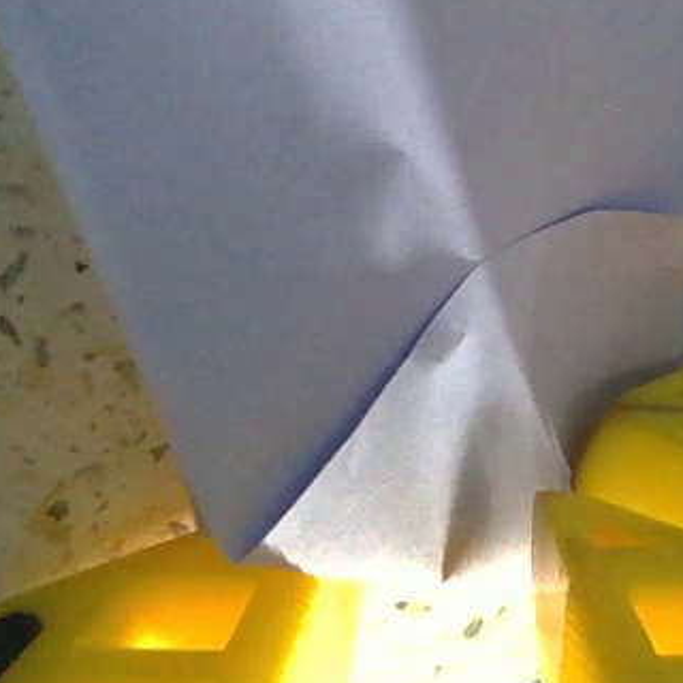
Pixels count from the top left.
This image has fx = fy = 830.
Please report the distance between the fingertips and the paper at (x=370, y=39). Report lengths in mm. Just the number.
55

